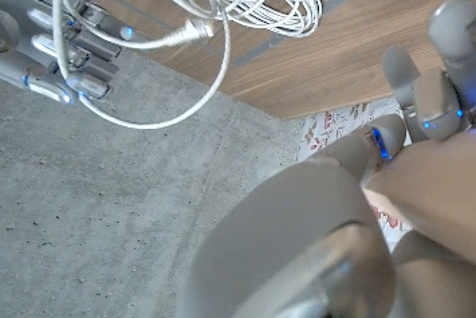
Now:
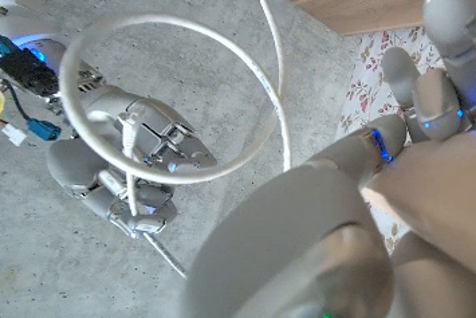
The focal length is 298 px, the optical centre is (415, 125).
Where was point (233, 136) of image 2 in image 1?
[164, 244]
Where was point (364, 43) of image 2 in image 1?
[307, 125]
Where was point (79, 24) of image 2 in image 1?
out of view
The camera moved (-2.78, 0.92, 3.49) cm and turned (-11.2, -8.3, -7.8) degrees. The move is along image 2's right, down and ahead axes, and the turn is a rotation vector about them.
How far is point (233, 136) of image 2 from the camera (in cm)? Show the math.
In image 1: (164, 244)
Lens distortion: small, but non-square pixels can throw off triangulation
Depth ≈ 81.2 cm
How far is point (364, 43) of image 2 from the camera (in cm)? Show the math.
In image 1: (307, 125)
Lens distortion: small, but non-square pixels can throw off triangulation
Depth ≈ 94.2 cm
